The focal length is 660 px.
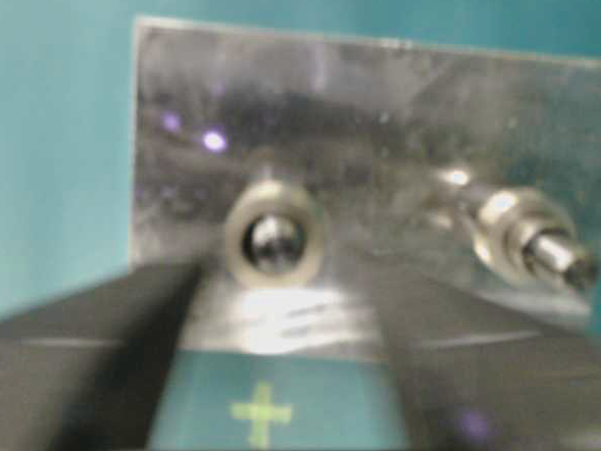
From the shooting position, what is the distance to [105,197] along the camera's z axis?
0.221 metres

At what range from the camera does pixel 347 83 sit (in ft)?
0.636

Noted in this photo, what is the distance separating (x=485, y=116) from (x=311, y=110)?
5.2cm

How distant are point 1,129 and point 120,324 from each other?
14.4 cm

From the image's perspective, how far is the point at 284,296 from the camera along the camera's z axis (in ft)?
0.685

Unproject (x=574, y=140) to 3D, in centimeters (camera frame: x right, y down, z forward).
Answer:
(8.2, -2.6, 20.1)

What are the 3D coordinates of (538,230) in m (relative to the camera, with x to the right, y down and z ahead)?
(0.060, 0.001, 0.169)

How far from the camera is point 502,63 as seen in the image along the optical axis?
0.640 ft

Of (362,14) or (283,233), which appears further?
(362,14)

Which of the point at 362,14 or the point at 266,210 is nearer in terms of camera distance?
the point at 266,210

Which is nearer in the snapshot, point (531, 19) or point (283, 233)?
point (283, 233)

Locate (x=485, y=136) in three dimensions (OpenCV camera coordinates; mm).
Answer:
(55, -27, 200)

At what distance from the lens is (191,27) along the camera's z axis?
18.8 centimetres

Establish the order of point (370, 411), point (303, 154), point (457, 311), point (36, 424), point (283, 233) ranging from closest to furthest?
point (36, 424), point (457, 311), point (283, 233), point (303, 154), point (370, 411)

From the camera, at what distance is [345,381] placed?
9.58 inches

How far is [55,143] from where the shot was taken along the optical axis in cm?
21.6

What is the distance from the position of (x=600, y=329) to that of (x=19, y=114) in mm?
215

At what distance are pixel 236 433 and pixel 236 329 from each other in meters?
0.057

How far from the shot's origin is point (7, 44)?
0.681 feet

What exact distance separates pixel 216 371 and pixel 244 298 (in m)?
0.045

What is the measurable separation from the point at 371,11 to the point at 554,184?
0.255ft

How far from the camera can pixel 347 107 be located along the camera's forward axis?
0.195 meters

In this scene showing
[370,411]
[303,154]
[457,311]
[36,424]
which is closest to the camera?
[36,424]
